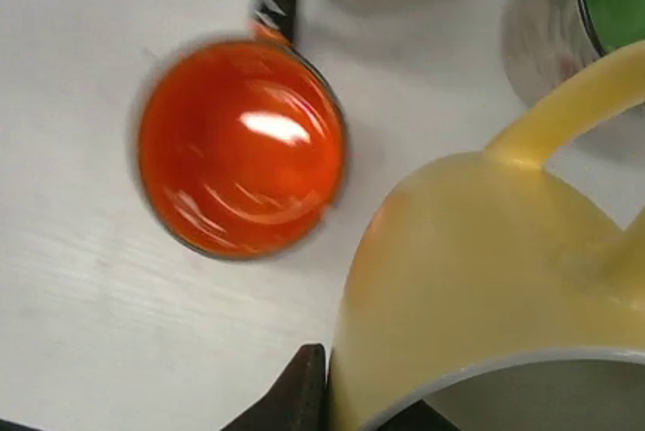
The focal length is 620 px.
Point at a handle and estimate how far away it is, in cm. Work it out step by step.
Pixel: (274, 18)
Edge pixels: (255, 6), (297, 10)
Size in the image = √((297 − 255)² + (10 − 6)²) = 42 px
True size ≈ 1.7 cm
Distance from the camera = focal length × true size ÷ size in the image = 620 × 1.7 ÷ 42 = 25.1 cm
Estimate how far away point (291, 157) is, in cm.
32.3
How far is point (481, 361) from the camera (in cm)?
8.6
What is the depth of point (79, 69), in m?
0.319
